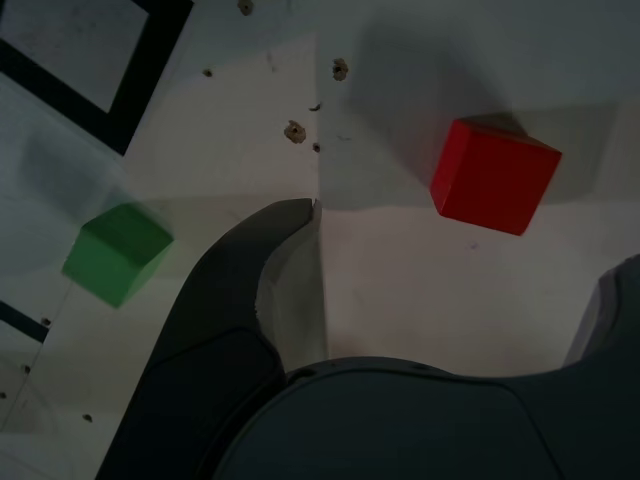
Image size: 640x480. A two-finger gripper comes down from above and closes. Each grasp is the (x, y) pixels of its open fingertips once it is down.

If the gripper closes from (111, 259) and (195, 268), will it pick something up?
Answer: No

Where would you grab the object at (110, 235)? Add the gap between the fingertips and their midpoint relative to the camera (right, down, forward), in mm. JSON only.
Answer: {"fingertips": [[86, 213], [171, 283]], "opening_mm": 68, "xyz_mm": [-120, 6, 248]}

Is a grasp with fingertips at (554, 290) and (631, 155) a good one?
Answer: No

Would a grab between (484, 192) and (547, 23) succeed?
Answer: No

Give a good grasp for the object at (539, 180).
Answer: [[402, 151], [563, 186]]

